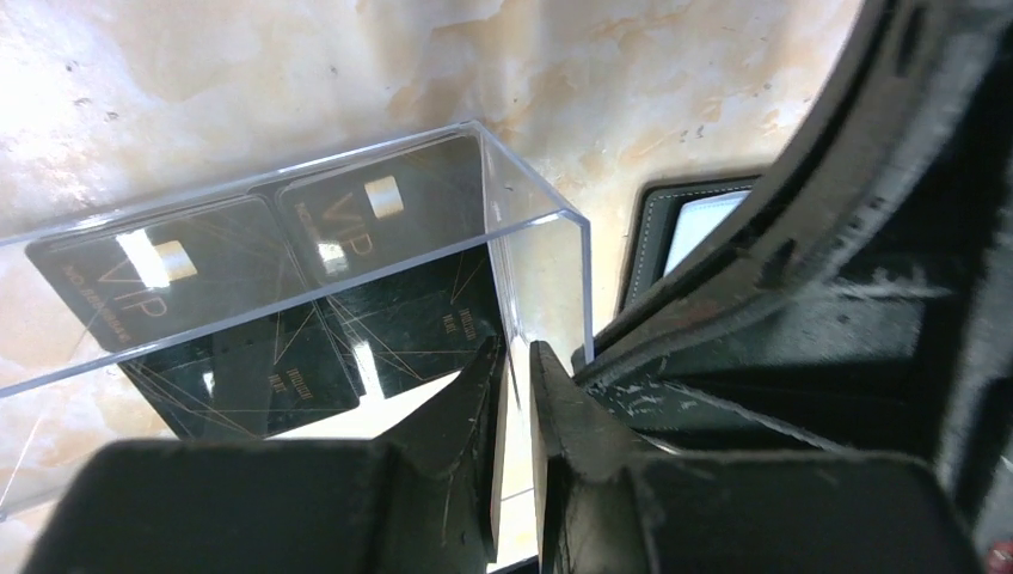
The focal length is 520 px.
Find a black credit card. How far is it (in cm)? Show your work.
Position in the image: (157, 275)
Opposite edges: (64, 299), (287, 247)
Apparent size = √((287 − 64)² + (299 − 247)²) = 229 px
Physical size ≈ 5.9 cm
Depth = focal length × physical size / apparent size = 520 × 5.9 / 229 = 13.4 cm
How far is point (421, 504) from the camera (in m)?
0.045
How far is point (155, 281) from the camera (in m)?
0.140
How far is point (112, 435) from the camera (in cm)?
16.8
